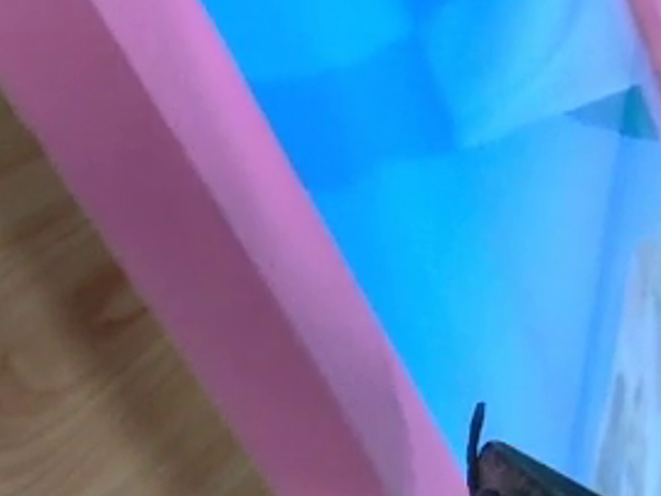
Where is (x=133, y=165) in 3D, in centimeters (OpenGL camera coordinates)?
(-2.6, 1.1, -13.6)

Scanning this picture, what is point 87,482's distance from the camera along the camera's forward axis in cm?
25.7

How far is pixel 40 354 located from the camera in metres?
0.248

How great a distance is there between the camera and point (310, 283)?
0.155 m

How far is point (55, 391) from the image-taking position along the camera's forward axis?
25.0 centimetres

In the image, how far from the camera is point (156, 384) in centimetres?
27.4

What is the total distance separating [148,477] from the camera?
0.272 metres

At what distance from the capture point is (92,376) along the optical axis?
0.259 metres

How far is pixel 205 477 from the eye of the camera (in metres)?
0.286

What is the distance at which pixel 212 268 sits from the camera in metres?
0.144
